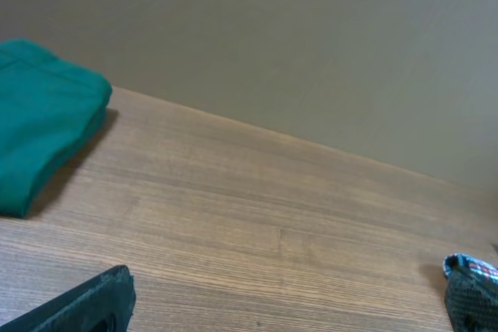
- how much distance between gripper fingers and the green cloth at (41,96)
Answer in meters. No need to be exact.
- ~0.41 metres
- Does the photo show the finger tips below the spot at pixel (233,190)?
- yes
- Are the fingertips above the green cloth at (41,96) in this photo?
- no
